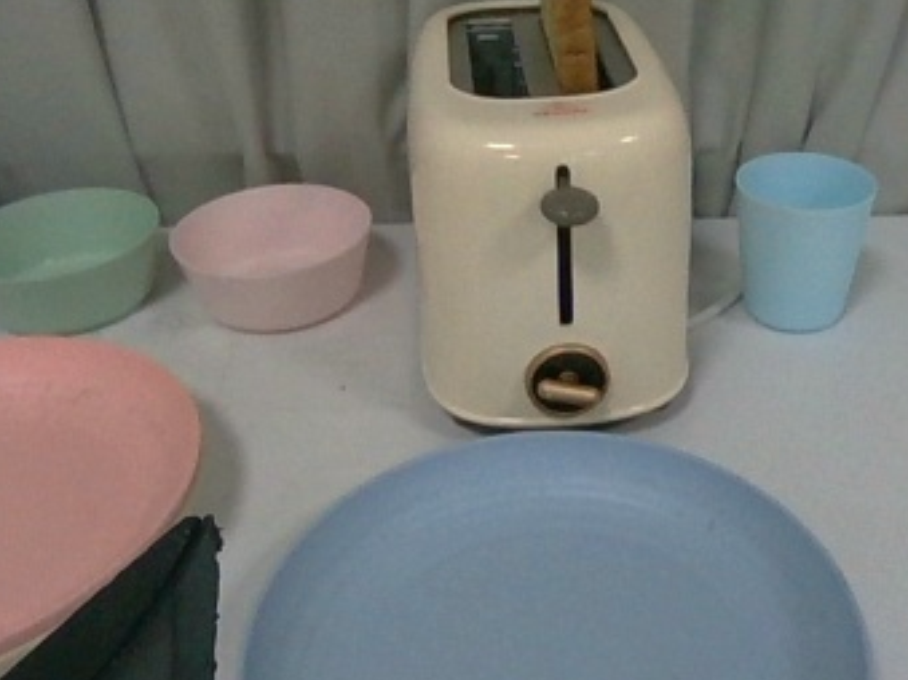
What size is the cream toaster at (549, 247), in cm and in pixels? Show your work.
True span ~ 18.3 cm
Opposite edges: (549, 54), (549, 424)
Apparent span = 424 - 54 = 370 px
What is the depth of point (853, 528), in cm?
46.5
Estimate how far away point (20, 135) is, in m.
0.671
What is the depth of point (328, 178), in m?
0.685
